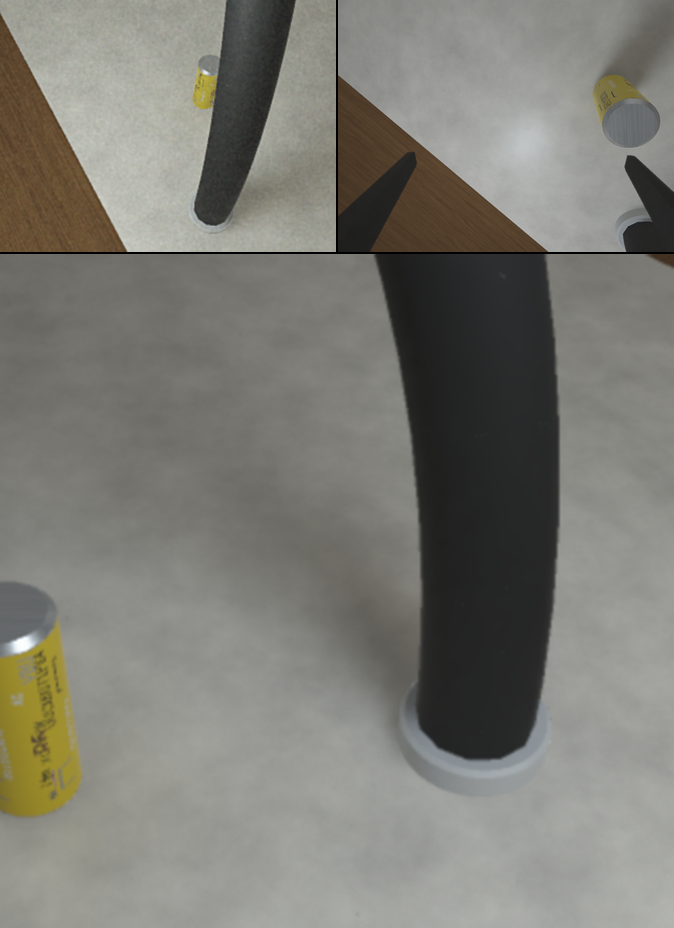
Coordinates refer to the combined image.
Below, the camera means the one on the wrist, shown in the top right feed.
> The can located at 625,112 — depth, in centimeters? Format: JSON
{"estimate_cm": 24.2}
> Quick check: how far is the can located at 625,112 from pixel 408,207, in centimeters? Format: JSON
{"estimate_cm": 168.0}
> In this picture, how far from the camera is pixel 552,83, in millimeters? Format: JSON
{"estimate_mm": 381}
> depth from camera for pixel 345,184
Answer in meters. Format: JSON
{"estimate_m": 1.703}
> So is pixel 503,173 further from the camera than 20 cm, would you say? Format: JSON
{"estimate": true}
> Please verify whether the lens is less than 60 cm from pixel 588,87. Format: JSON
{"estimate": true}
